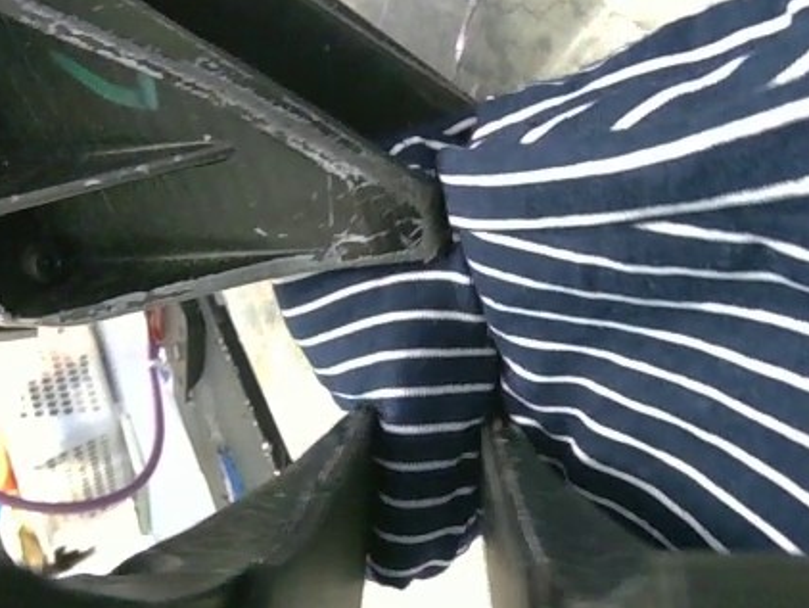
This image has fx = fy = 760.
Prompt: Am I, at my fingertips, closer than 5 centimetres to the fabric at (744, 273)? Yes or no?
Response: no

